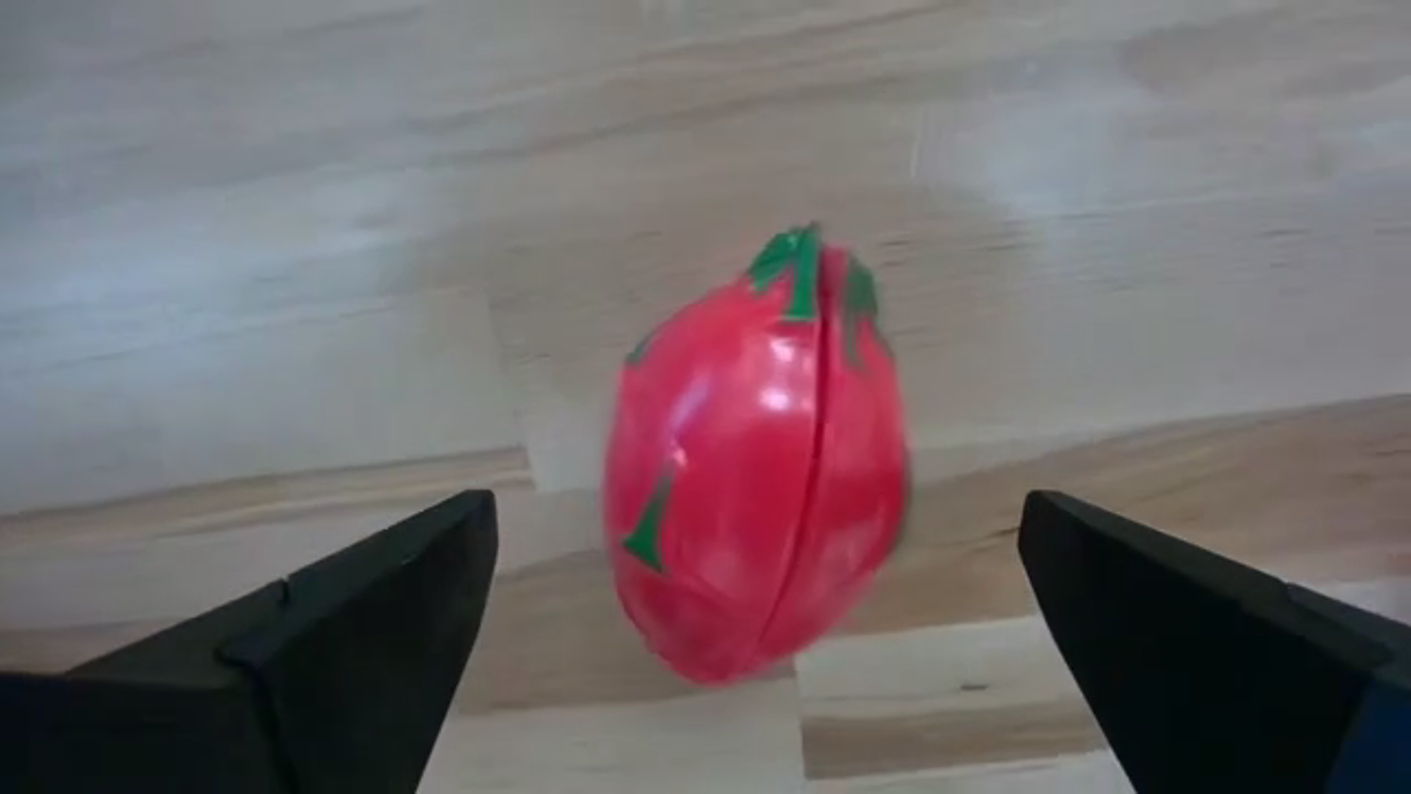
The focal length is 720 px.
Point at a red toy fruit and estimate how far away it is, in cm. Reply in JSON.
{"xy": [757, 448], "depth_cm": 9.4}
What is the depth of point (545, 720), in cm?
17.1
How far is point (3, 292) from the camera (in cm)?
12.8
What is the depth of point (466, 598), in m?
0.094
